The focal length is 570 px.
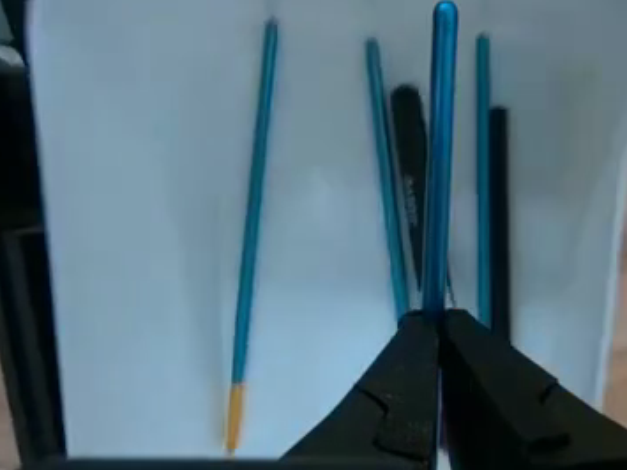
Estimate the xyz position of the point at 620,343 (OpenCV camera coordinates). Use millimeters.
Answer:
(108, 38, 188)

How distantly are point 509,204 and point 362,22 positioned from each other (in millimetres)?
79

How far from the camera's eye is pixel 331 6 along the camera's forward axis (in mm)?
194

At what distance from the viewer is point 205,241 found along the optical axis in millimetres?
222

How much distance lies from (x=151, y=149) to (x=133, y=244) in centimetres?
3.4

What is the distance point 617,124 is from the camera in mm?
175

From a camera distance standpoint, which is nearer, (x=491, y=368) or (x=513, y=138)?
(x=491, y=368)

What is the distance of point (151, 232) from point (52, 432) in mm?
94

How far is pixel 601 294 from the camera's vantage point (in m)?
0.19

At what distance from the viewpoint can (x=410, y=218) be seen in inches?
7.70

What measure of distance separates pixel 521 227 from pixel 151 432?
15.5 cm

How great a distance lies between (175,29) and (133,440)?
0.15 meters

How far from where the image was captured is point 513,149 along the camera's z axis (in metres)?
0.18

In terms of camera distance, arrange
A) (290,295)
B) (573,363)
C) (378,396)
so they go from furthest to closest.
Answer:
1. (290,295)
2. (573,363)
3. (378,396)

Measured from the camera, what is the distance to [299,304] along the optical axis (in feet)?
0.71

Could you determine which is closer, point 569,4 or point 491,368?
point 491,368

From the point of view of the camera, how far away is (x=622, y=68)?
0.562 ft

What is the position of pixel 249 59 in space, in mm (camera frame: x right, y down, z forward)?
(-22, -62, 205)

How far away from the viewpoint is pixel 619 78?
0.17 meters

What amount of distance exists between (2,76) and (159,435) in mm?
136

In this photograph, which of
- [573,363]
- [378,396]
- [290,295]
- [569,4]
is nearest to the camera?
[378,396]

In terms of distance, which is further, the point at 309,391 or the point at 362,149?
the point at 309,391

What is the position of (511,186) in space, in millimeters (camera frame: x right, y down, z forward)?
(67, -16, 187)
